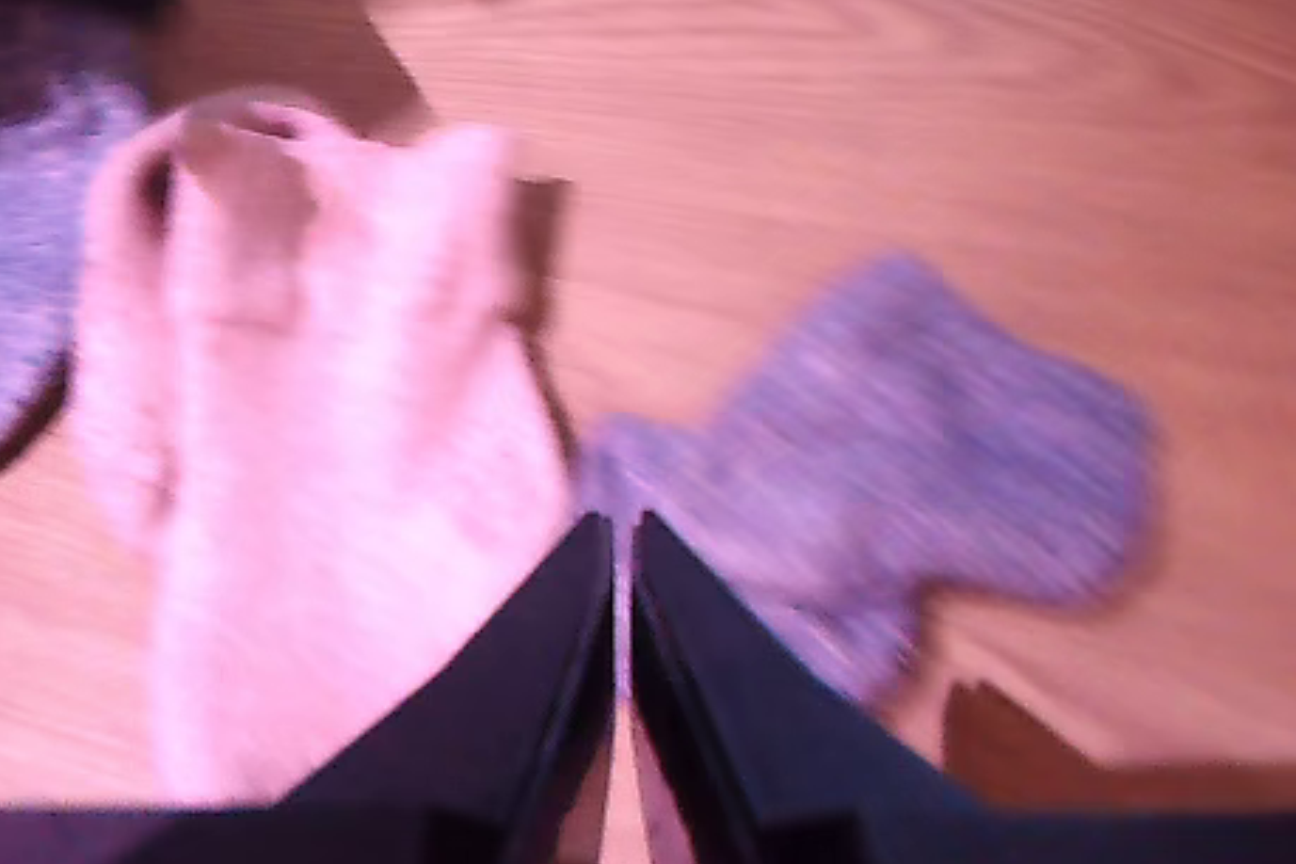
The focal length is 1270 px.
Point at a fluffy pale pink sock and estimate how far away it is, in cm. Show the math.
Pixel: (314, 424)
Edge pixels: (92, 474), (537, 395)
Size in the image = sqrt((537 - 92)**2 + (474 - 395)**2) = 452 px
Real size ~ 10.7 cm
Depth = focal length * real size / size in the image = 1270 * 10.7 / 452 = 30.1 cm
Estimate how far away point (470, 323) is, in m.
0.33
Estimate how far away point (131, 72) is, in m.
0.39
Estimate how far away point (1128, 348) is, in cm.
34.2
